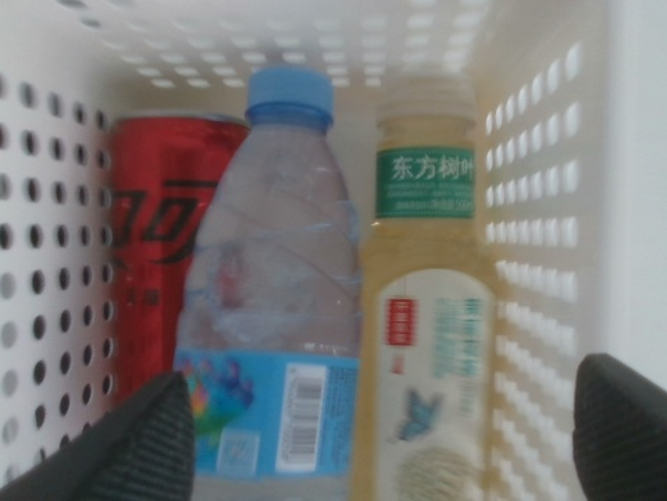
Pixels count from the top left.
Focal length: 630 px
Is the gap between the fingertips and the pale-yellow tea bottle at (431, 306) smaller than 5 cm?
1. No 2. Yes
1.
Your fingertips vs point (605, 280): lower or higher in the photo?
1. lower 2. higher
1.
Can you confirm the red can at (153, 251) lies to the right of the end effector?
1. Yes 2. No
2.
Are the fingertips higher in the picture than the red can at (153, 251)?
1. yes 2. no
2.
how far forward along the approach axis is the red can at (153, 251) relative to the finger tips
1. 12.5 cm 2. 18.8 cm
1.
